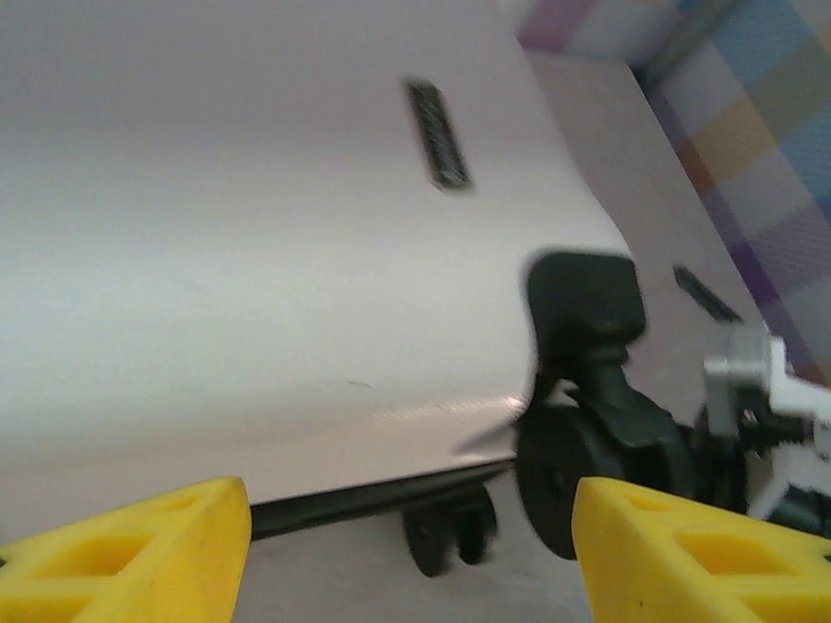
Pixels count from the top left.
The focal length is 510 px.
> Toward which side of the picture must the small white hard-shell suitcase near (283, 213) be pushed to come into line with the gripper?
Right
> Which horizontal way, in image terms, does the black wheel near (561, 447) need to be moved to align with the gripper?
Left
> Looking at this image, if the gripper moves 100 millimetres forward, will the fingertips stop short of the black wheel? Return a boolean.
False
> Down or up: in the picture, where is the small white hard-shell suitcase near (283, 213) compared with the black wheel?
Up
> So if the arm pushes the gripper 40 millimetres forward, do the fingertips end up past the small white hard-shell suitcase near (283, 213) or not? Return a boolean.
False
